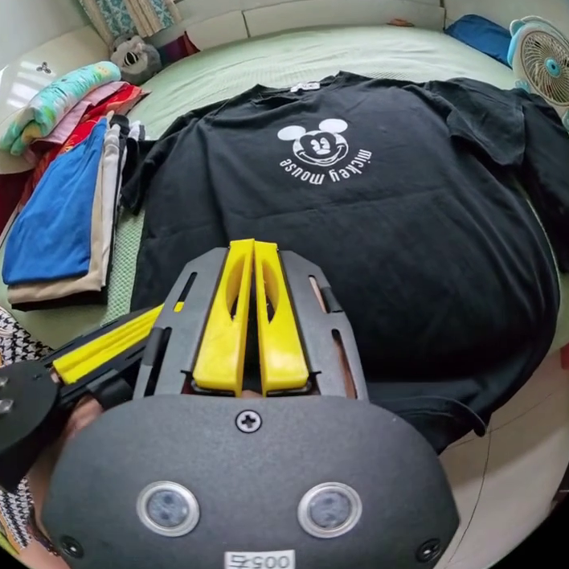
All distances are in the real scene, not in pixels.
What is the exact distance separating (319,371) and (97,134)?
0.467 m

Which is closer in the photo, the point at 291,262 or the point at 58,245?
the point at 291,262

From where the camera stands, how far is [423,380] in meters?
0.178

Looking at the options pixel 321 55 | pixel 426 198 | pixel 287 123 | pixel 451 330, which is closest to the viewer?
pixel 451 330

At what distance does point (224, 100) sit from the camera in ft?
1.173

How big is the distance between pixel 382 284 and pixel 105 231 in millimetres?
353

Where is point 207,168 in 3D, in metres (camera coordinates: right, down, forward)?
(-0.111, -0.168, 0.286)

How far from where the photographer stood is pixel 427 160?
227 millimetres

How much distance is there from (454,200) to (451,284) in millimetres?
100

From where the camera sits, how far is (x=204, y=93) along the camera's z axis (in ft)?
1.419

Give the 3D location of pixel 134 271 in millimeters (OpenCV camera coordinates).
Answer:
(-199, -12, 258)

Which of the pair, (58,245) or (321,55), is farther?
(321,55)

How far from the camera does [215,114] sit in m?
0.351

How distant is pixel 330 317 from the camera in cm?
8.1

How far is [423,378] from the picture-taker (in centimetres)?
17.8

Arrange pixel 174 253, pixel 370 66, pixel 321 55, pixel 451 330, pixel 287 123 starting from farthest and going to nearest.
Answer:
1. pixel 321 55
2. pixel 370 66
3. pixel 287 123
4. pixel 174 253
5. pixel 451 330

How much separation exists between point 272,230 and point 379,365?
17.0 centimetres

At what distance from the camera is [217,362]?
0.216ft

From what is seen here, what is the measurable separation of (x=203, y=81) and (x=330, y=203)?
2.249ft

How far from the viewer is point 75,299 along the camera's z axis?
0.234 meters

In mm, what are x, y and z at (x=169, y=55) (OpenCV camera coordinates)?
(-660, -1349, 765)

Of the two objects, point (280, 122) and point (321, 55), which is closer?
point (280, 122)

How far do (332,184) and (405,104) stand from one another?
0.791 ft
